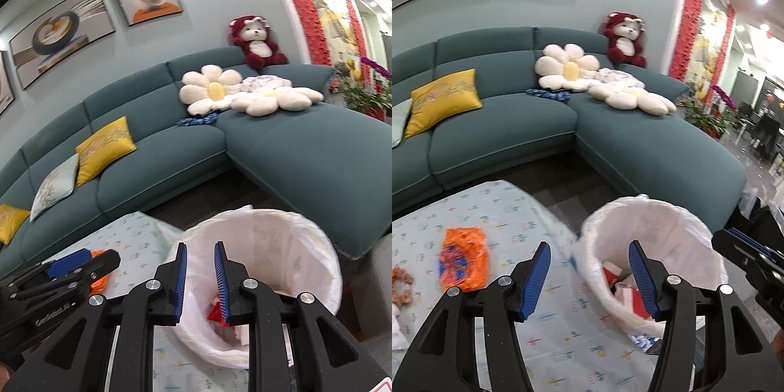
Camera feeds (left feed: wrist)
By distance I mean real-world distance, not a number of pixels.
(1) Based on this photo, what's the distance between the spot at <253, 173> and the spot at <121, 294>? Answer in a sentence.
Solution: My estimate is 595 mm.
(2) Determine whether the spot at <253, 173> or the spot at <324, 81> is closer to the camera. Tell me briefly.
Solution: The spot at <253, 173>, by the look of it.
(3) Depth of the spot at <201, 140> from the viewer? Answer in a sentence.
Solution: That's 885 mm.
